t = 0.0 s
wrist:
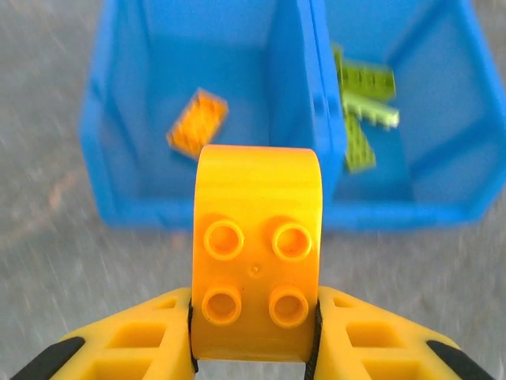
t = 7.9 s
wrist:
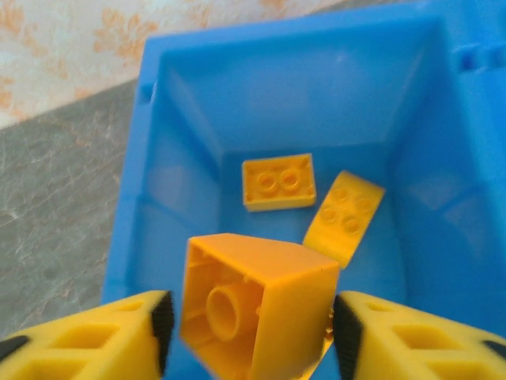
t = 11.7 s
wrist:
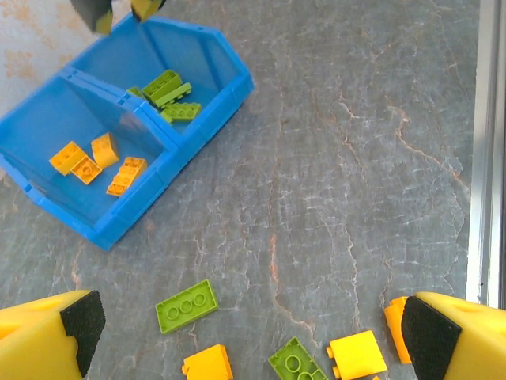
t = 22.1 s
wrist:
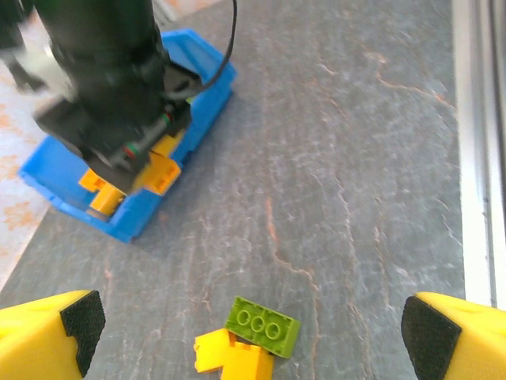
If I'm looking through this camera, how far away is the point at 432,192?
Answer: 283 mm.
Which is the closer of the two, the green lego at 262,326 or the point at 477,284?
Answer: The point at 477,284.
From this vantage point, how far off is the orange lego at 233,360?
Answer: 263 mm.
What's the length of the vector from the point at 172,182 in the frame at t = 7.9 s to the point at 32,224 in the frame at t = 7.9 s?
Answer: 186 mm.
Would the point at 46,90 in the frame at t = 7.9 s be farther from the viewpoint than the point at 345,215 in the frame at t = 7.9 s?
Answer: Yes.
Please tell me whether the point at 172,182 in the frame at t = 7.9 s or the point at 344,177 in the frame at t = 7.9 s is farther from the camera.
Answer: The point at 344,177 in the frame at t = 7.9 s.
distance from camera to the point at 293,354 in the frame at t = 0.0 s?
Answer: 78 mm.
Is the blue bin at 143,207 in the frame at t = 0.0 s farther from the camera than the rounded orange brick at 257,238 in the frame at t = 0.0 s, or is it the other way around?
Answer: The blue bin.
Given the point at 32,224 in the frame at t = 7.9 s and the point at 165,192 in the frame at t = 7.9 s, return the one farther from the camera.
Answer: The point at 32,224 in the frame at t = 7.9 s.
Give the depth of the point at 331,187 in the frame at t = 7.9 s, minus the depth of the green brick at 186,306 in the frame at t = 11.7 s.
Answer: -121 mm.
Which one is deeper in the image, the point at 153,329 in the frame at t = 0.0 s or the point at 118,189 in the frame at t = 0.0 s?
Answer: The point at 118,189 in the frame at t = 0.0 s.
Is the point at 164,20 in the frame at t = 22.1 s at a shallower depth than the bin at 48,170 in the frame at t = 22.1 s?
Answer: No.
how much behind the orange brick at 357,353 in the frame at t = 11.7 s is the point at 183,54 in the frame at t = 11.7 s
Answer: 231 mm.
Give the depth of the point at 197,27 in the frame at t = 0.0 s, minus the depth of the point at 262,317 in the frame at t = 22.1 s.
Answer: 53 mm.
